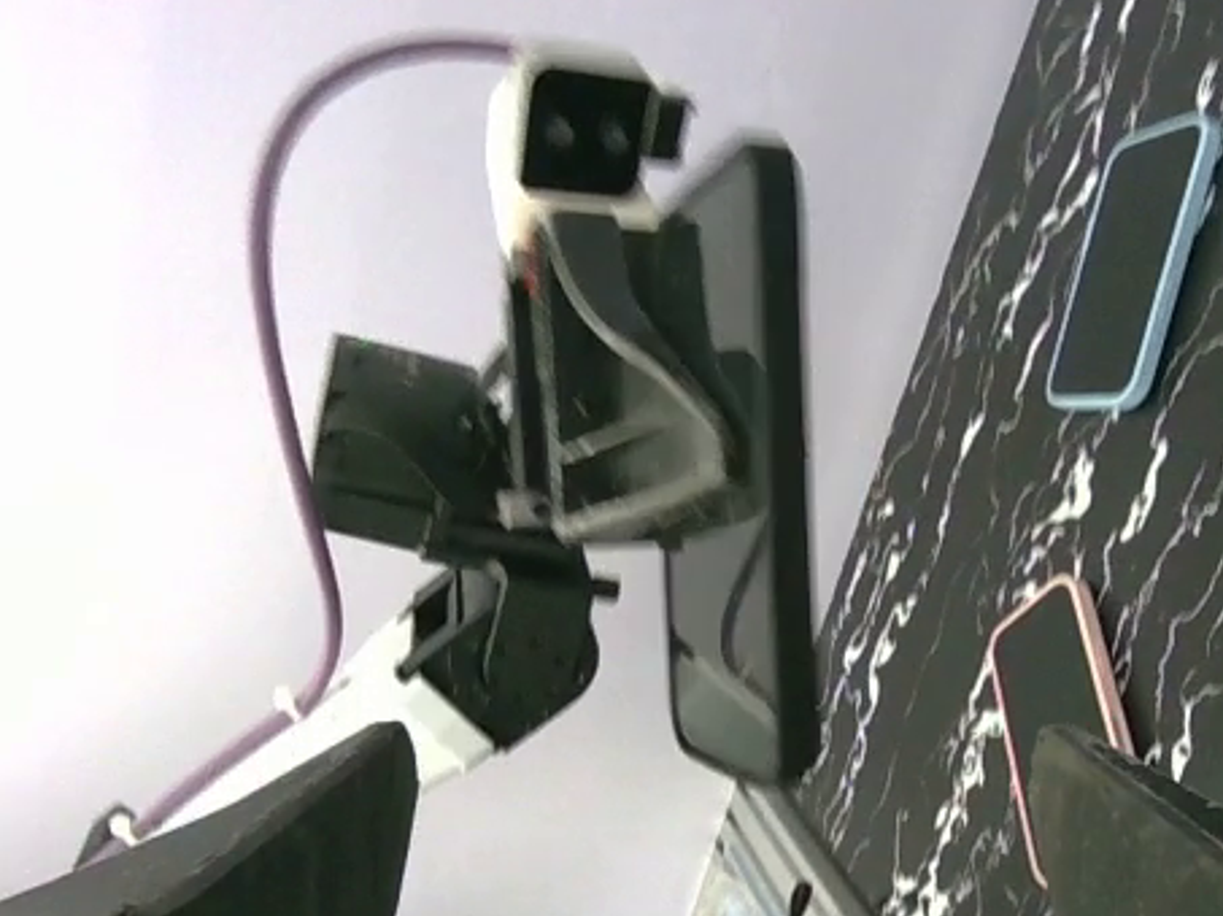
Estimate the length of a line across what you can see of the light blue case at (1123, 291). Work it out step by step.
True size ≈ 15.6 cm
Edges: (1088, 408), (1178, 117)
Size in pixels = √((1178 − 1088)² + (408 − 117)²) = 305 px
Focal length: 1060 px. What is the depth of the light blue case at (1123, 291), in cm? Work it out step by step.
Depth = focal length × true size / size in pixels = 1060 × 15.6 / 305 = 54.2 cm
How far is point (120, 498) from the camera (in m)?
0.705
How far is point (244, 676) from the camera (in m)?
0.769
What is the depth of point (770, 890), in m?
0.816
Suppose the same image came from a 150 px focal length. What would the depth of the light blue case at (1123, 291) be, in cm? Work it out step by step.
Depth = focal length × true size / size in pixels = 150 × 15.6 / 305 = 7.7 cm
